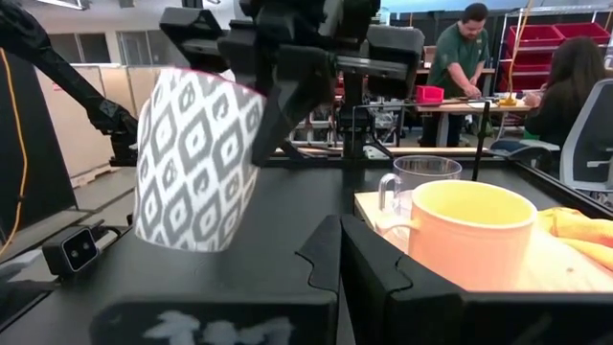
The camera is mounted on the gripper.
How far apart are the white patterned mug near 201,113 and the yellow-orange mug near 469,224 in real space, point to point, in inches?
Answer:
7.2
How wide is the white patterned mug near 201,113, for grasping purposes, in inches?
Answer:
2.8
Compute the real length of the white patterned mug near 201,113. Answer in inches.
Answer:
4.3
